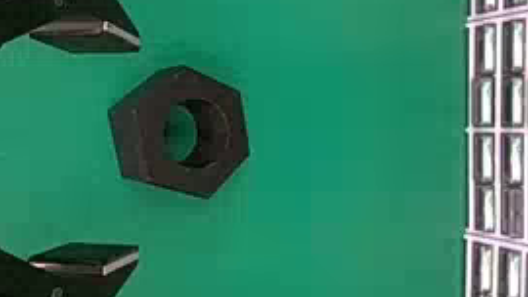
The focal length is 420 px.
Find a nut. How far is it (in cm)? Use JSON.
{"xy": [139, 137], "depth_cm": 27.4}
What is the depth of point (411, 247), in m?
0.57
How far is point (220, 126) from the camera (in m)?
0.32
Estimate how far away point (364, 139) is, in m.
0.50
